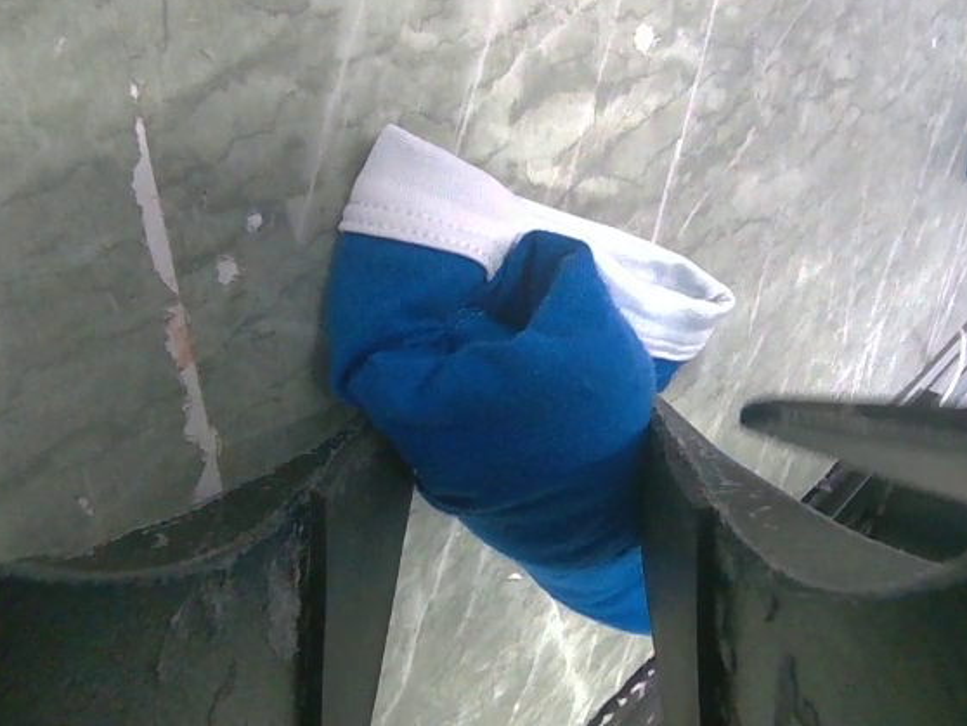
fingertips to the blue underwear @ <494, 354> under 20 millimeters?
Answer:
no
